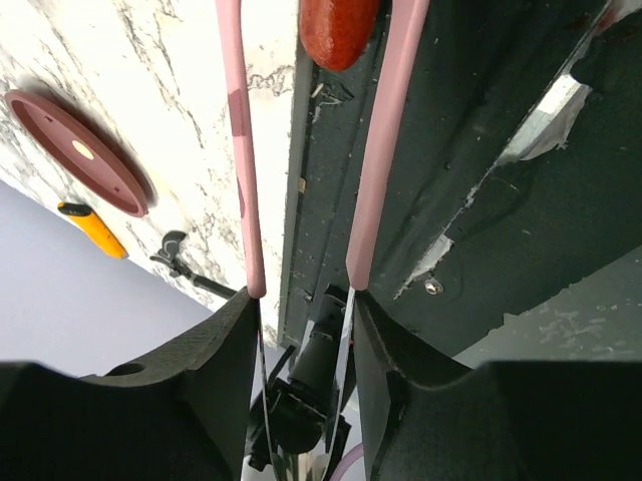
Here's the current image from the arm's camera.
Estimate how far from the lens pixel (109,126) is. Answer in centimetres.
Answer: approx. 30.8 centimetres
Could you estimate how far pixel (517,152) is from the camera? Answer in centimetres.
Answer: approx. 14.6 centimetres
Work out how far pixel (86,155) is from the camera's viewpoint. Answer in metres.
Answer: approx. 0.346 metres
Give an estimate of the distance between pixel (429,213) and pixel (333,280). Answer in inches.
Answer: approx. 5.7 inches
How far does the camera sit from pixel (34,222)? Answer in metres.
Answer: approx. 0.732 metres
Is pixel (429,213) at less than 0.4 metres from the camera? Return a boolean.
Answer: true
